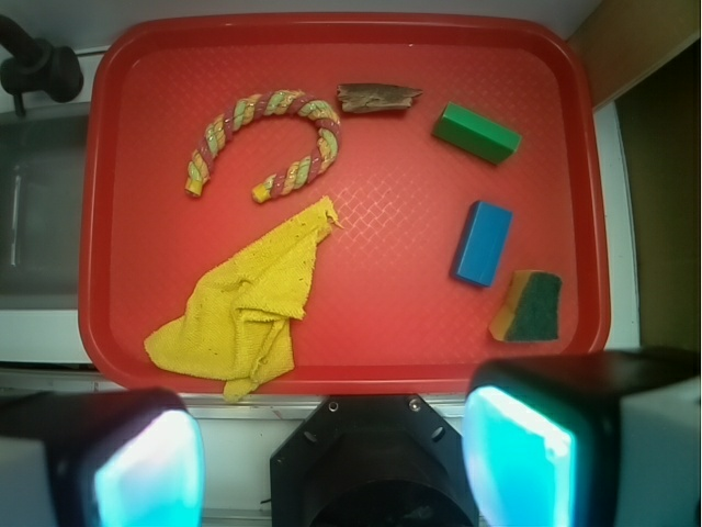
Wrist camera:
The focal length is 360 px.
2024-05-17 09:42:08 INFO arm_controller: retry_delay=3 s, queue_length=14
Operator: distance from camera to the green block @ (x=477, y=132) in inches? Number only.
Robot: 10.6
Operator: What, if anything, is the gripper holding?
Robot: Nothing.
Operator: What depth does the camera see the tray @ (x=384, y=320) at in inches? Number only.
Robot: 11.1
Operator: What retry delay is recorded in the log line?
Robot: 3 s
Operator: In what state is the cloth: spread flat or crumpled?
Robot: The cloth is crumpled and partly folded.
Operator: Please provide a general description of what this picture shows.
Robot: The picture shows a red tray viewed from above, holding a yellow cloth, a twisted multicoloured rope-like item, a piece of brown bark or wood, a green block, a blue block and a sponge, with parts of a gripper visible at the bottom edge.
